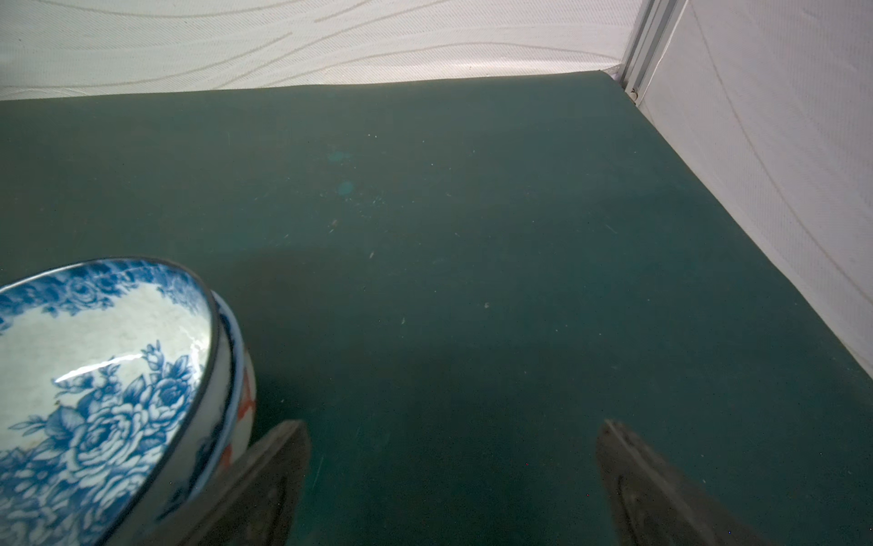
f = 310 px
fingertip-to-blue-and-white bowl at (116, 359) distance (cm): 15.6
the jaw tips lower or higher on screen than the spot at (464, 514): higher
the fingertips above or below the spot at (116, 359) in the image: below
